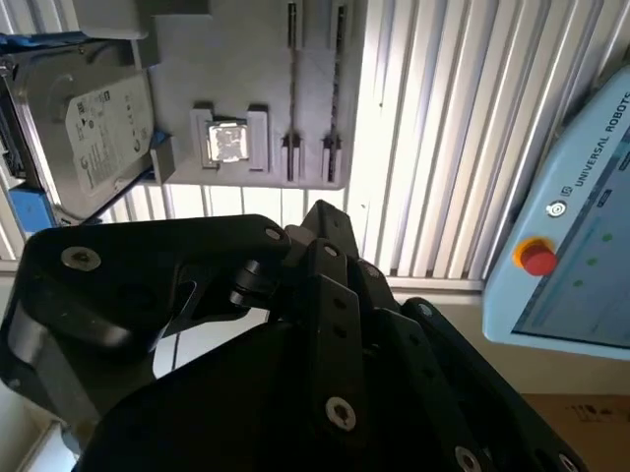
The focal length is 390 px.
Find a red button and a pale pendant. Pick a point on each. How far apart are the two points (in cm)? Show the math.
Red button: at (537, 259), depth ≈ 35.4 cm
Pale pendant: at (581, 247), depth ≈ 37.3 cm
Difference in the image plane ≈ 5.4 cm
Depth difference = 37.3 - 35.4 = 1.9 cm
Total distance = √(difference in the image plane² + depth difference²) = √(5.4² + 1.9²) = 5.7 cm
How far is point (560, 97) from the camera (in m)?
0.33
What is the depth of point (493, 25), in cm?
30.5
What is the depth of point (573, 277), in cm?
39.2
